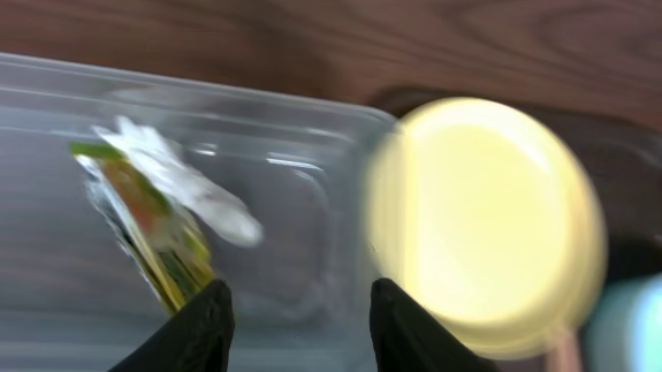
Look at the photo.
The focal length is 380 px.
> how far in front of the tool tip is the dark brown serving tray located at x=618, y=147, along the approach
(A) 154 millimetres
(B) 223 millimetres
B
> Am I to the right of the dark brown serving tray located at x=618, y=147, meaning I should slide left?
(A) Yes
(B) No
B
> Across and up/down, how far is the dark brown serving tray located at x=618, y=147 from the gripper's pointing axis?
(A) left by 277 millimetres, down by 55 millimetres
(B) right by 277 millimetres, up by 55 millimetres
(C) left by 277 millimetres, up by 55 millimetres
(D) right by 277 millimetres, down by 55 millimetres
D
